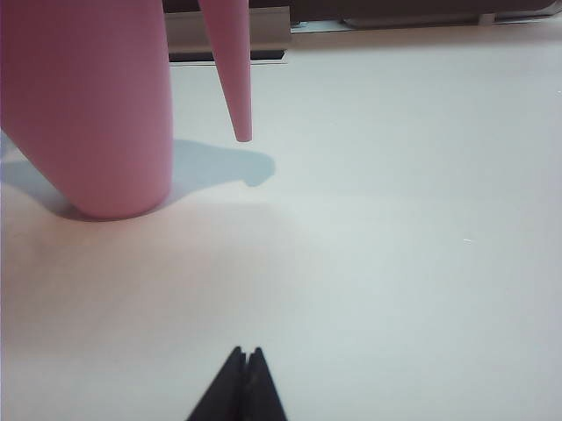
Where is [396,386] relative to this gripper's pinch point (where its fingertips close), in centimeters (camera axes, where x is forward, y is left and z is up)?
(11.0, -6.6, -5.4)

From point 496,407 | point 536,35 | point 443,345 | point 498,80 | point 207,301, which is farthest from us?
point 536,35

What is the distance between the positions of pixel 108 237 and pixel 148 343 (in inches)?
4.57

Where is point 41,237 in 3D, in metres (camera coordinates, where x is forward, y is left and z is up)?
(0.327, 0.199, -0.023)

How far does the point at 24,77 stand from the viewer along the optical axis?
23.4 centimetres

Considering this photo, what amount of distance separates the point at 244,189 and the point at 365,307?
16.0 centimetres

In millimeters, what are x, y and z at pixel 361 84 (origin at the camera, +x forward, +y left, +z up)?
(521, -98, 163)

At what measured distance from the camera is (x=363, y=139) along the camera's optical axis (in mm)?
408

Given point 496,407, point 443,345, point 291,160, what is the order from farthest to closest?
point 291,160 > point 443,345 > point 496,407

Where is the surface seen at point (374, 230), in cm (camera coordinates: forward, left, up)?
(29.9, -6.6, -1.6)

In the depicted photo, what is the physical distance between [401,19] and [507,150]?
41.8 cm

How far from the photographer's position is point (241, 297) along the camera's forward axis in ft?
0.850

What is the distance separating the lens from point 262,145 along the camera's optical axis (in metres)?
0.418

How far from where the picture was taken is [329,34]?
710 mm

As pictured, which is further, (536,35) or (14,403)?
(536,35)

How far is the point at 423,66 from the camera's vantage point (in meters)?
0.553

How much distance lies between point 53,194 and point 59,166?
10.4cm

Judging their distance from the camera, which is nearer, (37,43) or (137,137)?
(37,43)

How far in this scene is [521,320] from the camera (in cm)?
22.9

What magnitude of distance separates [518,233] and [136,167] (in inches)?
11.16

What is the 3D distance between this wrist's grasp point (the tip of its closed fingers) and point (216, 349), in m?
0.146

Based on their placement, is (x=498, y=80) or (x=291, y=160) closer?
(x=291, y=160)

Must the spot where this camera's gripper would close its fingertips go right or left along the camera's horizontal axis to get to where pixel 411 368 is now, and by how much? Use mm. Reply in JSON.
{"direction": "right", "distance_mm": 75}

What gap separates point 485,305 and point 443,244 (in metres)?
0.054

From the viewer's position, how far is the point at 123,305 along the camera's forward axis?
26.3 cm

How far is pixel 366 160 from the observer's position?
37.6cm

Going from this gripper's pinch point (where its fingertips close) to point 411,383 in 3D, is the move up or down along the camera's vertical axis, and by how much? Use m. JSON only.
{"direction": "down", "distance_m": 0.053}
